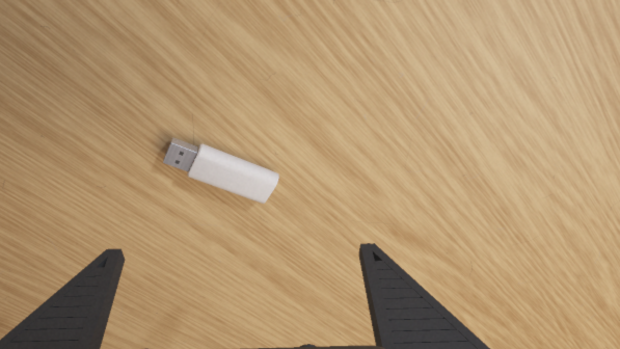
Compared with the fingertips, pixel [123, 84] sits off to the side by 5 cm left.
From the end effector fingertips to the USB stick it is 6 cm.
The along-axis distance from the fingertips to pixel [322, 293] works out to 7 cm.
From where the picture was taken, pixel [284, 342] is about 31 cm away.
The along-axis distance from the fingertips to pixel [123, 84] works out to 7 cm.
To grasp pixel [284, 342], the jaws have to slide right.
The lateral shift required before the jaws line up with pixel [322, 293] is 4 cm right.
